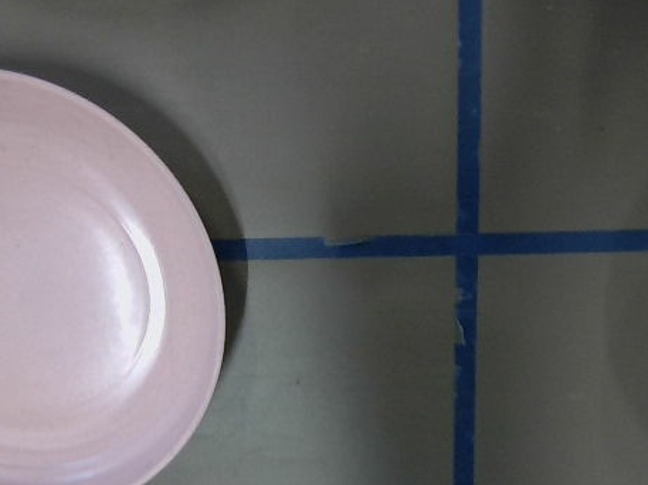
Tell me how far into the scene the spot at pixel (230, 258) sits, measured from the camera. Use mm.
About 299 mm.
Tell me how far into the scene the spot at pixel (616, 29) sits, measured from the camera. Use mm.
About 273 mm.
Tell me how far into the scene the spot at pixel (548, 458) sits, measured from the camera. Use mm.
About 310 mm.
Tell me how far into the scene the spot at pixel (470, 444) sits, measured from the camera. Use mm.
About 310 mm.
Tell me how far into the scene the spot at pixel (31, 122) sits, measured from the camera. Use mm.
About 277 mm.
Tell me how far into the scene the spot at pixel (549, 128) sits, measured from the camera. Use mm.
About 282 mm.
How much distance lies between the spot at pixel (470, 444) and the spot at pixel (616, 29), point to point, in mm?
About 195 mm.
